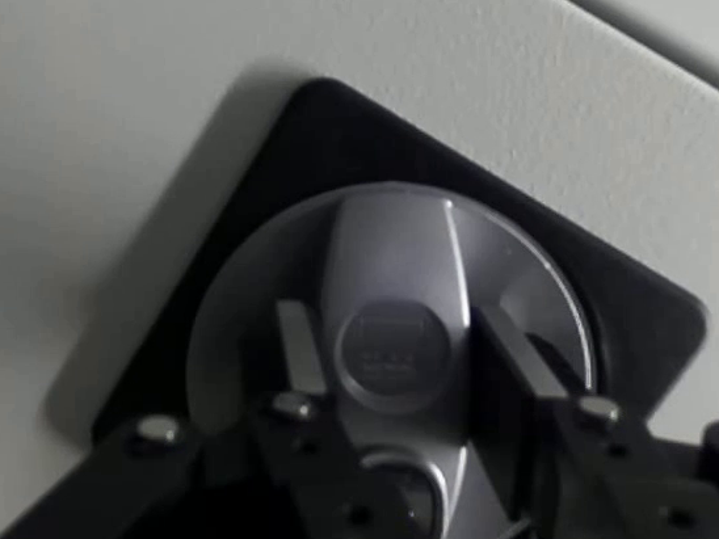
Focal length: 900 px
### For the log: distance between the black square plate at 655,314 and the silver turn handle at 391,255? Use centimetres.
5.6 cm.

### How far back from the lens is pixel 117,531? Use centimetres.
9.8 cm.

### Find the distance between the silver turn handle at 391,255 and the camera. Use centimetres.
17.2 cm.

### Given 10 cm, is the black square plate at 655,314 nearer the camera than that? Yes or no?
No.

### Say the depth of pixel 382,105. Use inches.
7.2 in.

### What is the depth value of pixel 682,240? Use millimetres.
193 mm.

